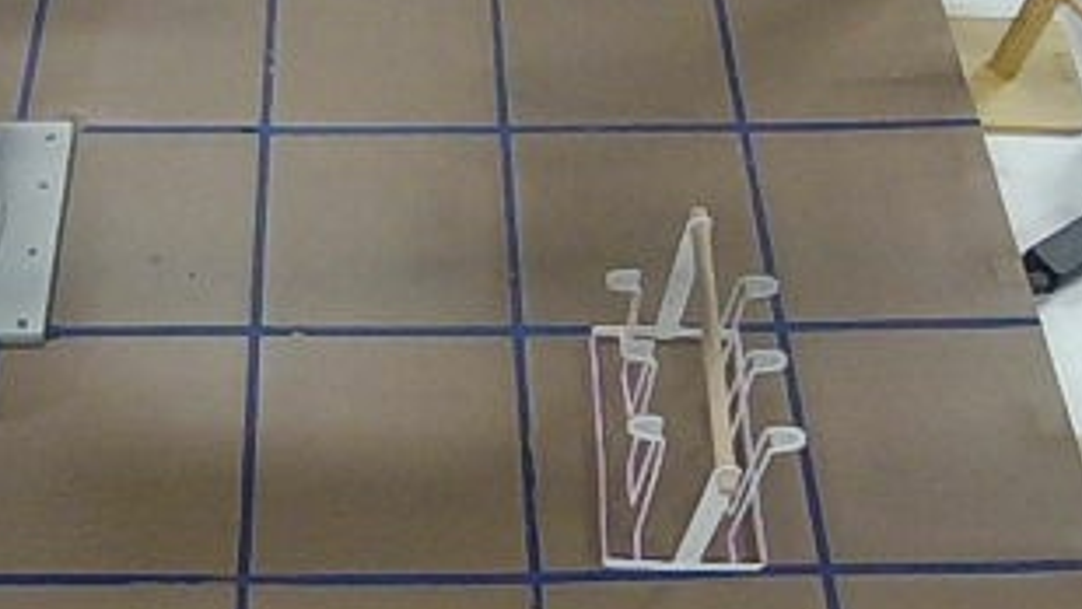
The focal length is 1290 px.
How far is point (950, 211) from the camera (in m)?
1.24
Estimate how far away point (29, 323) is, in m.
1.17
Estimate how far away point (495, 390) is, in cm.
114.9
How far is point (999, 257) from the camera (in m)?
1.22
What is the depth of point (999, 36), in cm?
142.2
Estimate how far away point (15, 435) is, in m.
1.13
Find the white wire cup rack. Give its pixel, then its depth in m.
(684, 449), 1.115 m
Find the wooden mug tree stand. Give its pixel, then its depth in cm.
(1024, 68), 140.6 cm
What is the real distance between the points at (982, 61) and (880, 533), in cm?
63.9
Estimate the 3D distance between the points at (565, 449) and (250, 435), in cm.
27.5
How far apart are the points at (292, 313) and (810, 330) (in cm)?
47.3
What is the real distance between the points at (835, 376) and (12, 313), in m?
0.74
